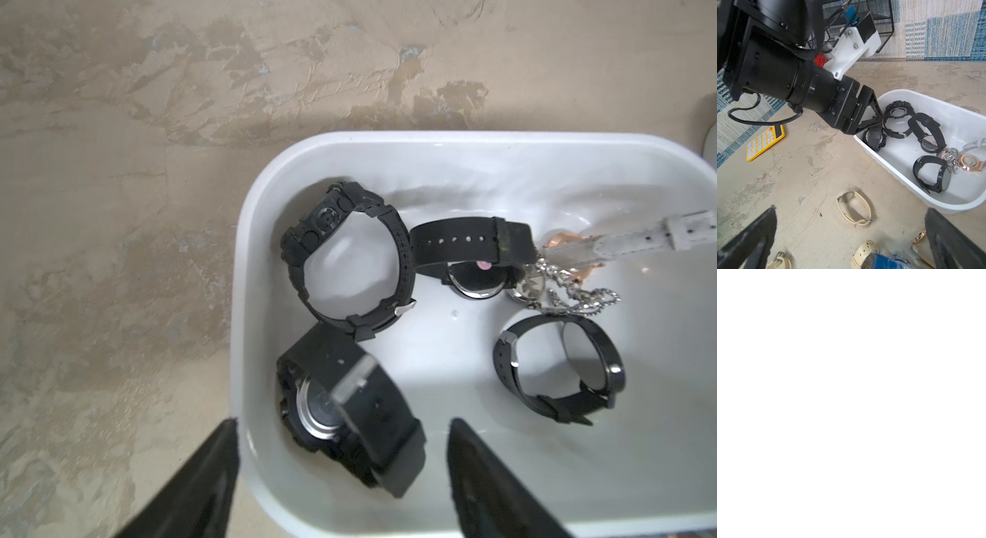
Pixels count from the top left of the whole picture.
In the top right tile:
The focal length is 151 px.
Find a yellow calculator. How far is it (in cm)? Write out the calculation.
Position in the image: (766, 142)
Endpoints: (746, 154), (783, 127)
Apparent size = sqrt((783 - 746)**2 + (154 - 127)**2) = 46 px
Physical size ~ 14.5 cm
Depth = focal length * physical size / apparent size = 151 * 14.5 / 46 = 47.6 cm
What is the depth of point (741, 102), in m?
0.601
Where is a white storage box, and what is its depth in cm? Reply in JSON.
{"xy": [970, 124], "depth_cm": 27.0}
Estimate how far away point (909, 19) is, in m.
0.493
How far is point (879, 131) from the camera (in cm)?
30.8
